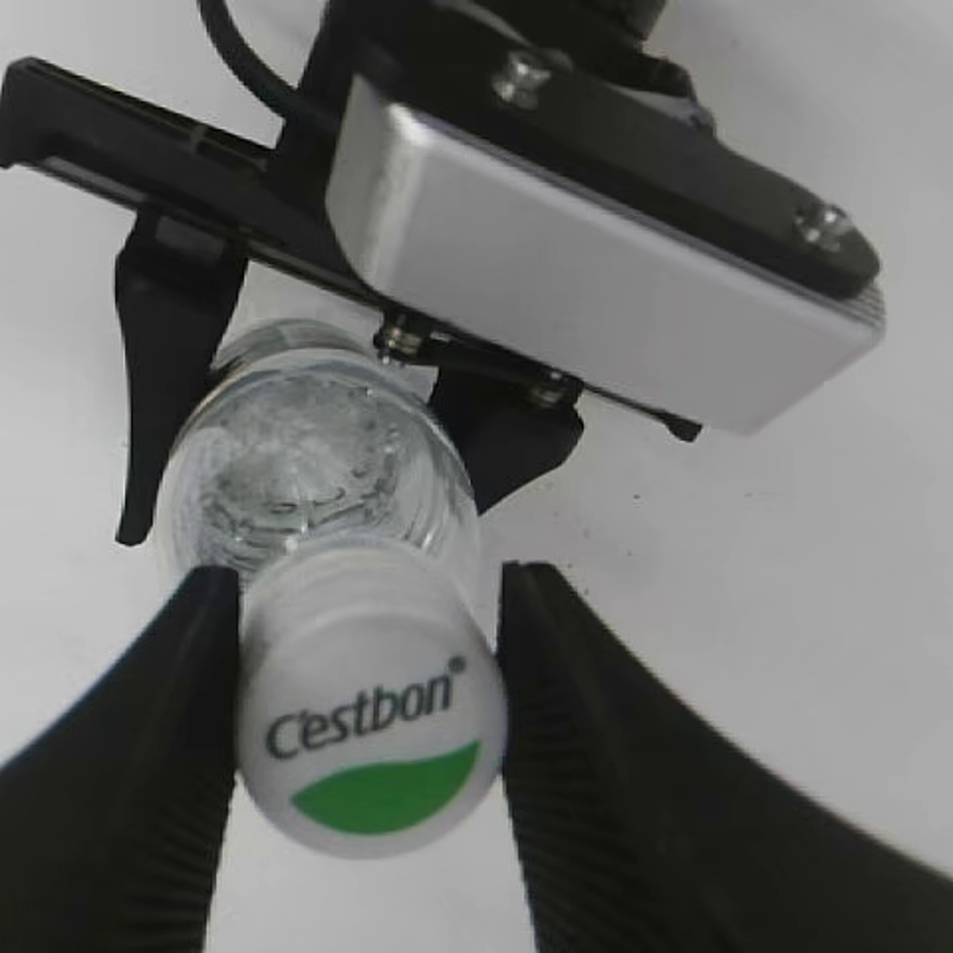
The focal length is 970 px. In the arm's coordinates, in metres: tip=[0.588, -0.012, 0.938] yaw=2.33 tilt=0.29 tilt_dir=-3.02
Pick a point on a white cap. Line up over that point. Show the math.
White cap: at (372, 703)
Where the gripper would land: (374, 644)
Gap right in the image: about -0.002 m
Gap up in the image: about -0.004 m
Image right, in the arm's axes = (cos(yaw), sin(yaw)) = (cos(2.33), sin(2.33)) = (-0.688, 0.725)
Image up, in the arm's axes = (-sin(yaw), cos(yaw)) = (-0.725, -0.688)
Move = gap right * image right + gap up * image up = -0.002 * (-0.688, 0.725) + (-0.004) * (-0.725, -0.688) = (0.004, 0.001) m
Target = tip + move = (0.588, -0.012) + (0.004, 0.001) = (0.592, -0.011) m
Length of the move = sqrt(0.004^2 + 0.001^2) = 0.004 m
Lined up before moving (within 0.02 m)? 0.004 < 0.02, so yes
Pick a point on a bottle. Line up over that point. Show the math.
Bottle: at (314, 477)
Where the gripper would land: (374, 644)
Gap right in the image: about 0.000 m
Gap up in the image: about 0.008 m
Image right, in the arm's axes = (cos(yaw), sin(yaw)) = (cos(2.33), sin(2.33)) = (-0.688, 0.725)
Image up, in the arm's axes = (-sin(yaw), cos(yaw)) = (-0.725, -0.688)
Move = gap right * image right + gap up * image up = 0.000 * (-0.688, 0.725) + 0.008 * (-0.725, -0.688) = (-0.006, -0.006) m
Target = tip + move = (0.588, -0.012) + (-0.006, -0.006) = (0.582, -0.018) m
Length of the move = sqrt((-0.006)^2 + (-0.006)^2) = 0.008 m
Lined up before moving (within 0.02 m)? 0.008 < 0.02, so yes
